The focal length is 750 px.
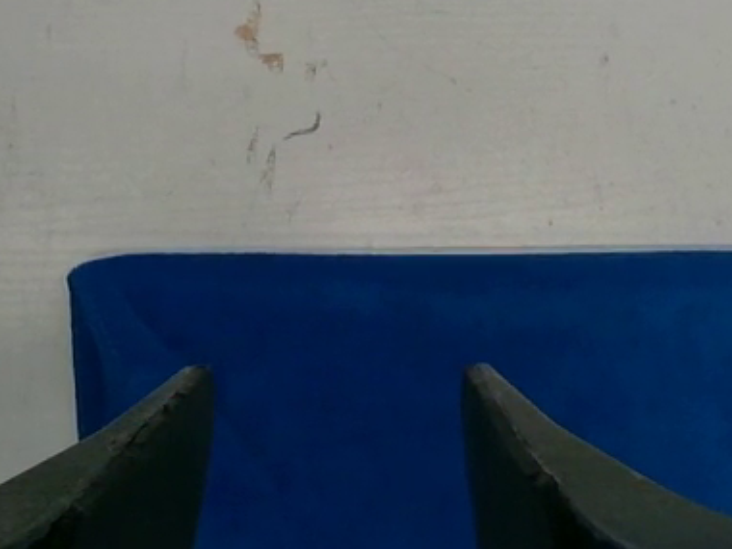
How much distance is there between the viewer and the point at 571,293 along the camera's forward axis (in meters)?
0.293

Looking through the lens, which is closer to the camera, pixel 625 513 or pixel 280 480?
pixel 625 513

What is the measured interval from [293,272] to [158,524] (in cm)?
17.3

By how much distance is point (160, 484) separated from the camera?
109 millimetres

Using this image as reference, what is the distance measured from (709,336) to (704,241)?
0.128ft

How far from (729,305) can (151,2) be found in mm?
256

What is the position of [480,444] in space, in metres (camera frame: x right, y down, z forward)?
(0.019, 0.028, 0.126)

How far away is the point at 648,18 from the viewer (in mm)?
306

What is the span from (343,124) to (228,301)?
79 millimetres

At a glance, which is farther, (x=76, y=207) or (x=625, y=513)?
(x=76, y=207)

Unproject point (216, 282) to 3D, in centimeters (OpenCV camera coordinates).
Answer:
(-5.4, 0.3, 27.2)

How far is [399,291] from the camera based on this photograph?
283 mm

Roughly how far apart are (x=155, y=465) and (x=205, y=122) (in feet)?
0.616

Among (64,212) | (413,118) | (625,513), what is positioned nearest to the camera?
(625,513)

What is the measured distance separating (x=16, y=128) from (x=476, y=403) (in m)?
0.206

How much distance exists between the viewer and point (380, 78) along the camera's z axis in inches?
11.22

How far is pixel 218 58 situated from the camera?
274mm

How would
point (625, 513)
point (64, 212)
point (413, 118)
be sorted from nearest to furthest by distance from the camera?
point (625, 513) → point (64, 212) → point (413, 118)

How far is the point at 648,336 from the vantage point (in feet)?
0.976

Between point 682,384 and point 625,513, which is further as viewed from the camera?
point 682,384

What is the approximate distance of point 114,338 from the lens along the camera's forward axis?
26.5 centimetres

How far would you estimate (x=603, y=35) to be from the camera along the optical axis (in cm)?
30.2

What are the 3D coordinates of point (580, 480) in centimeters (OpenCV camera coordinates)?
(2.5, 2.4, 8.8)
